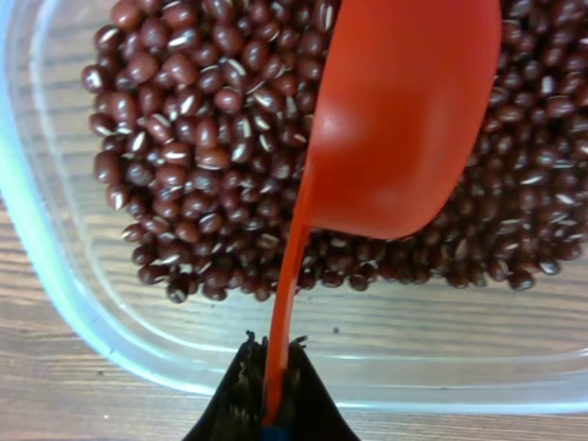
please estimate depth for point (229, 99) around 10.5 cm
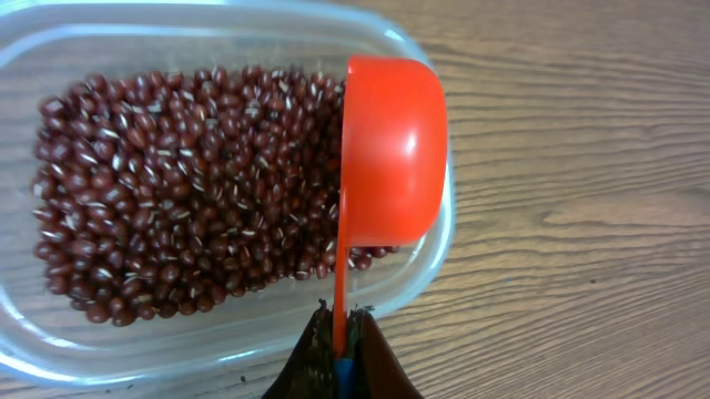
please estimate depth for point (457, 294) around 23.8 cm
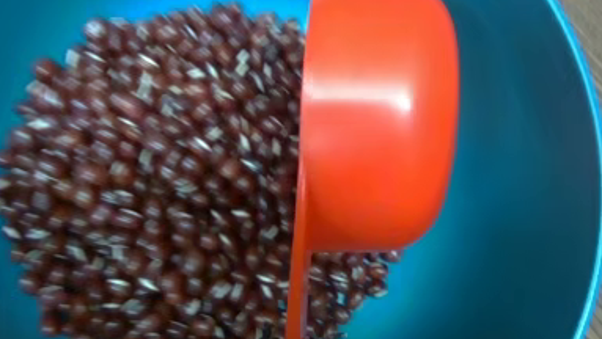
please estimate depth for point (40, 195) around 14.1 cm
